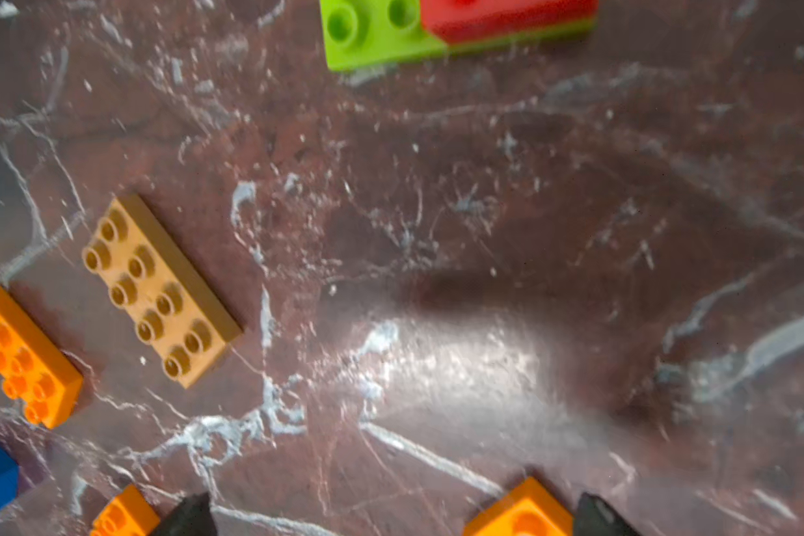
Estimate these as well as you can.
Which side of the lego at (20, 357), right or left from the camera's view, can a gripper come in from sideways with no risk of bumping the tan oblong studded plastic brick at (155, 283)?
Answer:
Left.
For 'the gripper does not have the lego at (20, 357) on its ___ side' to be accurate in the camera view, which word goes in the blank, left or right?
Answer:
Right.
